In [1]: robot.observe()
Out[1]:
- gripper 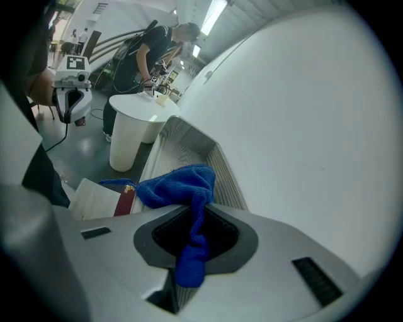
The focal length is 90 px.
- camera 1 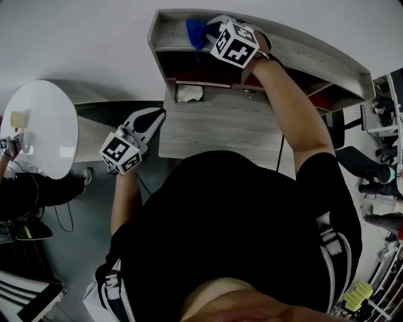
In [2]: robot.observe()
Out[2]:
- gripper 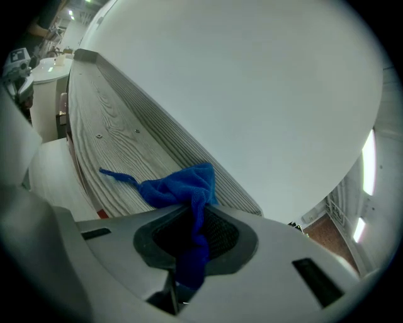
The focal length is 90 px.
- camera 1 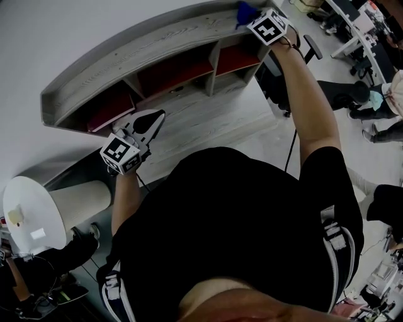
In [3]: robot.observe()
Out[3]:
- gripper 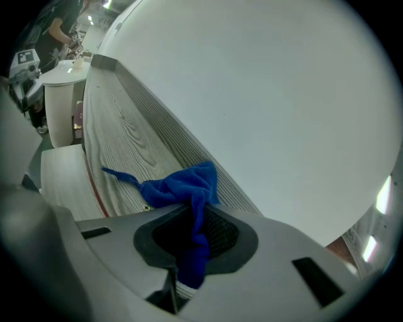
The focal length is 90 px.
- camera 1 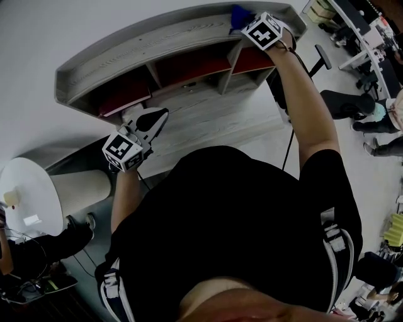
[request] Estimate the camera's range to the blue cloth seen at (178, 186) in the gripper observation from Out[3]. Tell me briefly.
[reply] Roughly 4.2 inches from the viewpoint.
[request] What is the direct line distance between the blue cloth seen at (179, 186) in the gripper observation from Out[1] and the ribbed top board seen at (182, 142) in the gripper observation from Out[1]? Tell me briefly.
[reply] It's about 4.8 inches.
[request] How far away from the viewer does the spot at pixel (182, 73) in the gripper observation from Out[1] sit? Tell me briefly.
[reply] Estimated at 142.9 inches.
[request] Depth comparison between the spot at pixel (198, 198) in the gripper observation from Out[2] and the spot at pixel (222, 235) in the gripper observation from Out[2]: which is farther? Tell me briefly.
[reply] The spot at pixel (198, 198) in the gripper observation from Out[2] lies farther out.
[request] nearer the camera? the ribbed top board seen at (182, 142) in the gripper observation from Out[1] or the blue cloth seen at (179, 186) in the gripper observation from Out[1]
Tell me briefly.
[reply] It's the blue cloth.
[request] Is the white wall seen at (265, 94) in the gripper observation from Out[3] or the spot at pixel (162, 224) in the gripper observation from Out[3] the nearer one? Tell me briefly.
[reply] The closer one is the spot at pixel (162, 224) in the gripper observation from Out[3].
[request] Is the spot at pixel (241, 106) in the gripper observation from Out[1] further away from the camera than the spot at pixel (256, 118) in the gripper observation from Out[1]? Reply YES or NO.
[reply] YES
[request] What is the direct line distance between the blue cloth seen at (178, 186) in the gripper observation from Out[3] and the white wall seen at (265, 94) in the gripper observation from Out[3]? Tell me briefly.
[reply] The distance is about 6.4 inches.
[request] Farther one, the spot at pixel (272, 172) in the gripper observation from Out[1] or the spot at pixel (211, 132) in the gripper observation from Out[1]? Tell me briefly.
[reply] Probably the spot at pixel (211, 132) in the gripper observation from Out[1].
